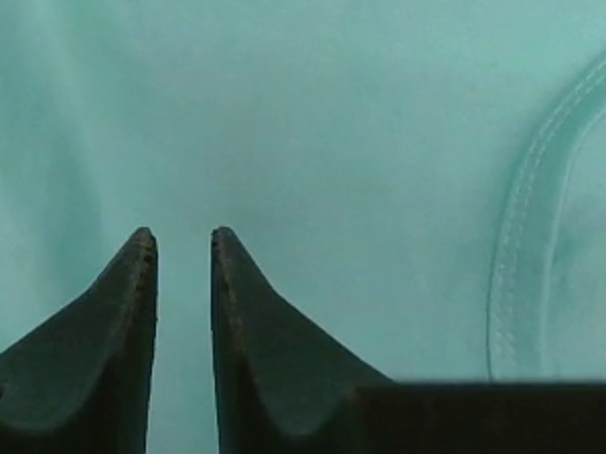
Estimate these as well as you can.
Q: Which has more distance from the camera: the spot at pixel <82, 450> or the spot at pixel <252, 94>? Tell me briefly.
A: The more distant is the spot at pixel <252, 94>.
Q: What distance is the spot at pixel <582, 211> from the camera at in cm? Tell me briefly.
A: Approximately 22 cm.
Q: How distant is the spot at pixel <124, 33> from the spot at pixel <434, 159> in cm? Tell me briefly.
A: 9 cm
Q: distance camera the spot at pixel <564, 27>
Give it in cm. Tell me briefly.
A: Around 21 cm.
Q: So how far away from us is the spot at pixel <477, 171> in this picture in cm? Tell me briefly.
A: 22 cm, roughly.
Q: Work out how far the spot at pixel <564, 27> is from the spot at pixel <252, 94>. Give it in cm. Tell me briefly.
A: Roughly 8 cm in a straight line.
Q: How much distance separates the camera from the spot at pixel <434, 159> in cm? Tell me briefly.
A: About 22 cm from the camera.
